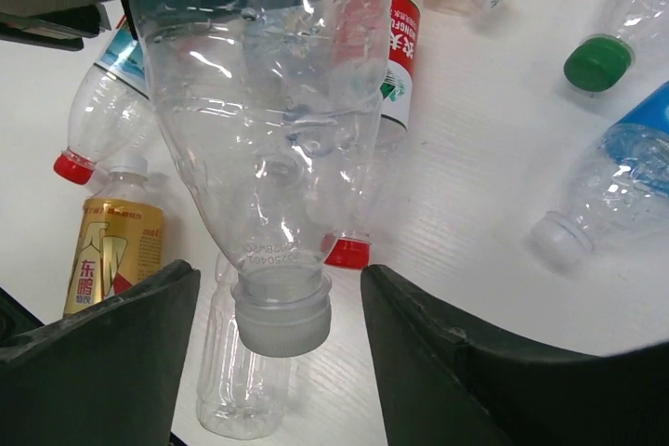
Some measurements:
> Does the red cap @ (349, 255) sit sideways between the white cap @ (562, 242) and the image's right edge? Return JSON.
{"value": "no"}
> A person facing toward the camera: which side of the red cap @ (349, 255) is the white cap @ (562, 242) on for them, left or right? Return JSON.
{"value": "left"}
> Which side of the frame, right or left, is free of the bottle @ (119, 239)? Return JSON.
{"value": "right"}
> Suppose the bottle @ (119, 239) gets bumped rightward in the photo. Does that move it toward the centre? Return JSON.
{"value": "yes"}
